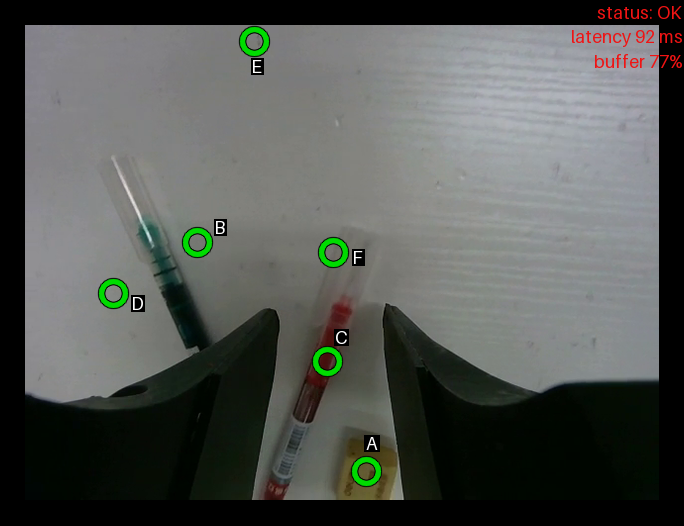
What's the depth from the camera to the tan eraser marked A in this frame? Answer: 6.4 inches.
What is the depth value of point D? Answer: Roughly 6.7 inches from the viewpoint.
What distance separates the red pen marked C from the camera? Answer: About 6.3 inches.
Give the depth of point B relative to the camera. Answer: About 6.4 inches.
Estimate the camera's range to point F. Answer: 6.2 inches or so.
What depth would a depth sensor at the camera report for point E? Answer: Roughly 5.7 inches from the viewpoint.
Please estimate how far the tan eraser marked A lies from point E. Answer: My estimate is 6.9 inches.
